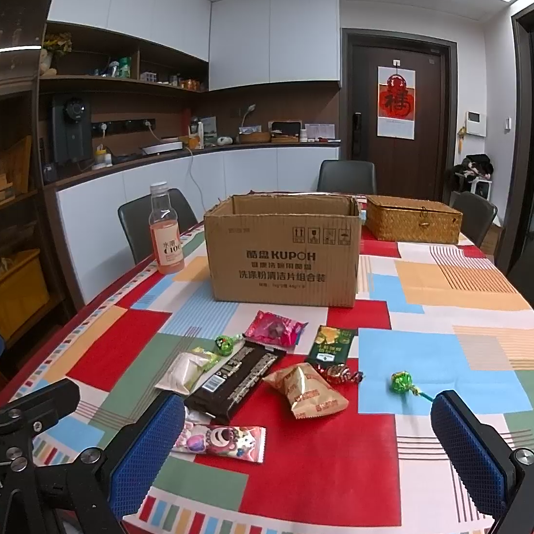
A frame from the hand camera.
If the gold packet seen at column 311, row 390 were nudged slightly to the right from the camera's view, would the gold packet seen at column 311, row 390 and the green lollipop end up further apart or closer together?

closer together

If the camera image were flipped horizontally, on which side of the green lollipop would the gold packet seen at column 311, row 390 appear, right or left?

right

If the robot turns its camera a little to the right, does the wicker basket seen at column 412, row 218 move toward the middle of the view?

yes

Splitting the image down the middle, would the right piece hold more or less of the wicker basket seen at column 412, row 218 than the left piece?

more

